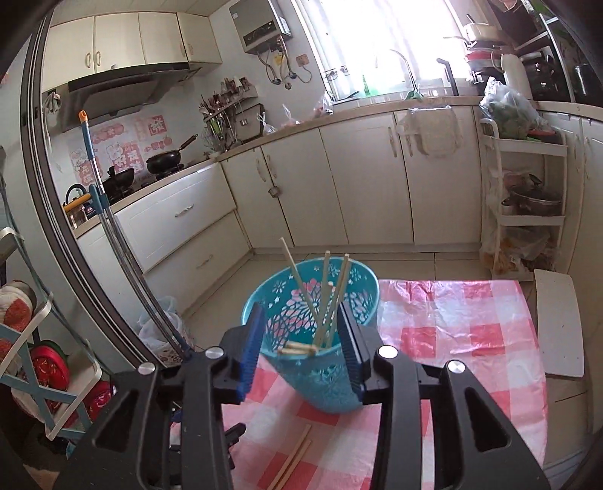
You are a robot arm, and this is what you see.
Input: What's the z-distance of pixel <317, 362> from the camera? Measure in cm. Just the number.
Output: 15.4
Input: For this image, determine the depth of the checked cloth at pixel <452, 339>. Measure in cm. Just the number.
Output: 26.1
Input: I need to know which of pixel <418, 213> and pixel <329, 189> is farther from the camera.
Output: pixel <329, 189>
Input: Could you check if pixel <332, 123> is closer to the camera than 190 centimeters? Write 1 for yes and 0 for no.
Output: 1
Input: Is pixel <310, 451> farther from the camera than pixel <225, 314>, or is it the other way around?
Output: pixel <225, 314>
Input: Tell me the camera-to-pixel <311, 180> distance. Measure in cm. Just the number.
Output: 117.9
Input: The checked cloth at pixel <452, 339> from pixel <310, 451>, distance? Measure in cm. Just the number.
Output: 24.0
